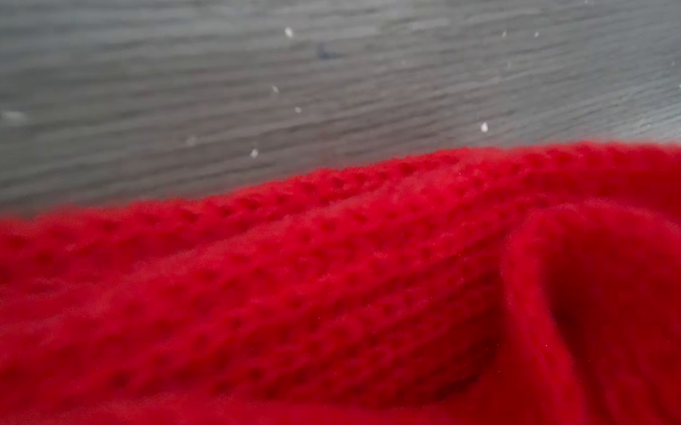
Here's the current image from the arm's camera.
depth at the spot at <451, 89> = 0.081 m
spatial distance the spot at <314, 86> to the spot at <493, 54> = 0.044 m
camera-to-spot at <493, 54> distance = 0.082 m
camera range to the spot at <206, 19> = 0.064 m
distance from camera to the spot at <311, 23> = 0.069 m
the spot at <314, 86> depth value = 0.071 m
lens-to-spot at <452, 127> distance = 0.083 m
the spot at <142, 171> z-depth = 0.065 m
